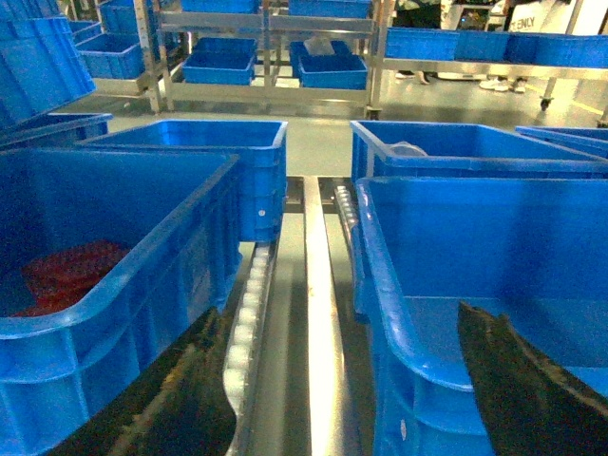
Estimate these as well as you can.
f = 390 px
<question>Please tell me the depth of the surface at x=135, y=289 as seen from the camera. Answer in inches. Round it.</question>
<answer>9 in</answer>
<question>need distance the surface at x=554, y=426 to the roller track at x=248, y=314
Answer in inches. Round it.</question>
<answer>17 in</answer>
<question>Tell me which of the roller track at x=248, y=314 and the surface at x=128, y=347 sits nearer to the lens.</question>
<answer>the surface at x=128, y=347</answer>
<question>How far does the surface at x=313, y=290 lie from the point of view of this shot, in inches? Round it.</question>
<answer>20 in</answer>
